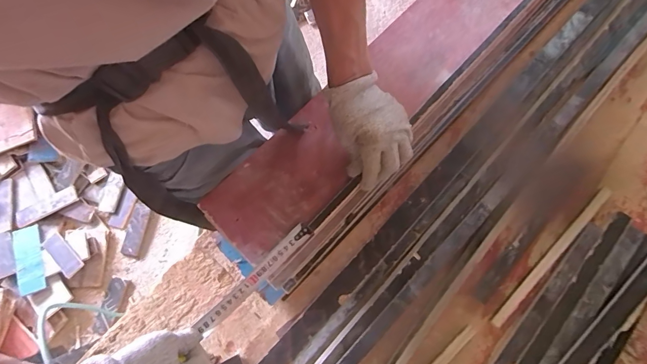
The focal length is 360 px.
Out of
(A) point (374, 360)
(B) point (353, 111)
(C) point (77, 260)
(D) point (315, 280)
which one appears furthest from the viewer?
(C) point (77, 260)

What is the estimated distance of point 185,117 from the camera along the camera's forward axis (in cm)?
35.6

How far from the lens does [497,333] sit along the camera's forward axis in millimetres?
523

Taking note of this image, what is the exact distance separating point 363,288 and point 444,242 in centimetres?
14.3

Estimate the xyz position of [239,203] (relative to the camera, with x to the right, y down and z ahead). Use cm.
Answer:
(-12.0, 3.0, 51.4)

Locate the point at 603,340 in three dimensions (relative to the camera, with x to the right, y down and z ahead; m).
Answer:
(0.381, 0.216, 0.491)

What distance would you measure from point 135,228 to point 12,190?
21.22 inches

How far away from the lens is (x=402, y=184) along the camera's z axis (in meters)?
0.62

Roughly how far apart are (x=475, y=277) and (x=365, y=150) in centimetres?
27.5

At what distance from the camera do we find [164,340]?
386 millimetres

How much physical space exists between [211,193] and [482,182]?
0.42 metres

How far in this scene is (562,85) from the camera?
0.64 meters

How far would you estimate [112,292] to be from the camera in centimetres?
125.3

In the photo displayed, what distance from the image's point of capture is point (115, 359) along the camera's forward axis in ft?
1.14

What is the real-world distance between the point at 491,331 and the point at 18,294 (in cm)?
148.7

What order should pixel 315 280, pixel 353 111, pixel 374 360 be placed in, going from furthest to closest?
pixel 315 280
pixel 374 360
pixel 353 111

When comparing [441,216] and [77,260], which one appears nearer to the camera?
[441,216]

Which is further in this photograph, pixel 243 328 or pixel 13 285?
pixel 13 285

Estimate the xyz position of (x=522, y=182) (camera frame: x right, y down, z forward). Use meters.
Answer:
(0.316, 0.001, 0.573)

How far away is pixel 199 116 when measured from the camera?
0.36 meters

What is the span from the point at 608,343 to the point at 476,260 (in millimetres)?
196

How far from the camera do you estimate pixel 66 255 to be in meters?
1.26

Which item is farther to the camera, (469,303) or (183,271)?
(183,271)
